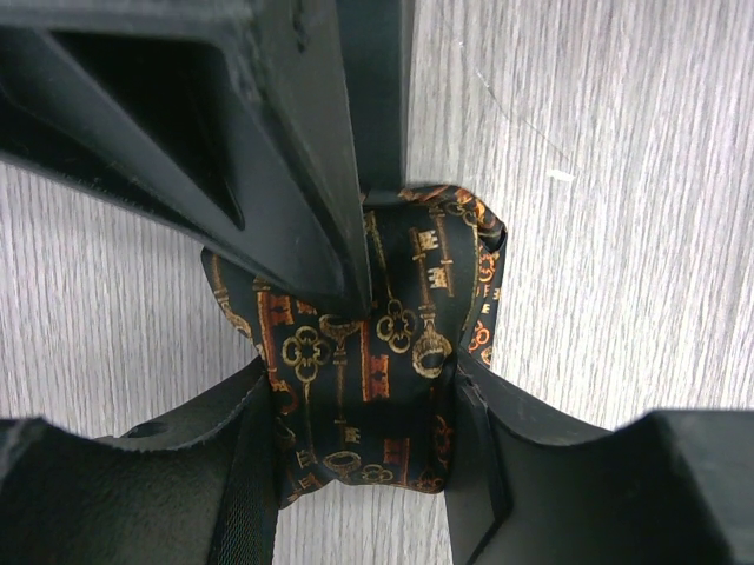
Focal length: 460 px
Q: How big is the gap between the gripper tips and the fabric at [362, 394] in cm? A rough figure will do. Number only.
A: 4
